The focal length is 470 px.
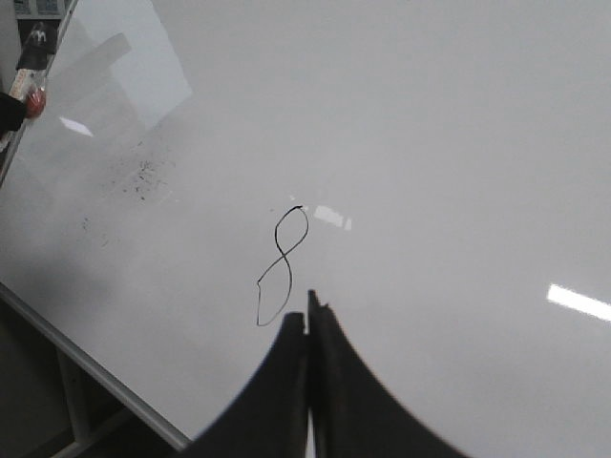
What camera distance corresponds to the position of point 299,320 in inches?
4.34

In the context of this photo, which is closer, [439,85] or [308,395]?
[308,395]

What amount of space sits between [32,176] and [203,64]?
0.378 meters

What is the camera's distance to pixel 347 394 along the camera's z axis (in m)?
0.077

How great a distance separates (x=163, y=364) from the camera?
0.562 metres

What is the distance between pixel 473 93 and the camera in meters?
0.439

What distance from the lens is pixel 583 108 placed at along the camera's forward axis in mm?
390

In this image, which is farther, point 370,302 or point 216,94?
point 216,94

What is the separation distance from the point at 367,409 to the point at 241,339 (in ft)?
1.507

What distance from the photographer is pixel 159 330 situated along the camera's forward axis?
0.575 metres

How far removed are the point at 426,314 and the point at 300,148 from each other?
0.225 m

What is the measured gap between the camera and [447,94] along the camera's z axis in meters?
0.452

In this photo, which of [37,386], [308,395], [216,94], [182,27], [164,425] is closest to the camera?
[308,395]

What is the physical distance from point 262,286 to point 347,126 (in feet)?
0.643

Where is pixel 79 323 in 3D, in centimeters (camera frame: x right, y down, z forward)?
(-30.7, 14.6, 65.2)

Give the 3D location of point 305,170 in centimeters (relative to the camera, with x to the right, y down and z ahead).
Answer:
(0.4, -5.2, 51.6)

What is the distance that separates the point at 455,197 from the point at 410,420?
384 millimetres

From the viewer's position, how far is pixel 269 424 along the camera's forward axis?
6.9 centimetres

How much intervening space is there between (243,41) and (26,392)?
0.923m

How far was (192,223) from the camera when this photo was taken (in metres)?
0.583

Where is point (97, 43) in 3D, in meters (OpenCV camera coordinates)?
(-0.329, -0.281, 0.763)

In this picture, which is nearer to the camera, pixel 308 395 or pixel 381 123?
pixel 308 395

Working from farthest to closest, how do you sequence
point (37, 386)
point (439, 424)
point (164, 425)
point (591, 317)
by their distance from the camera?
point (37, 386)
point (164, 425)
point (439, 424)
point (591, 317)
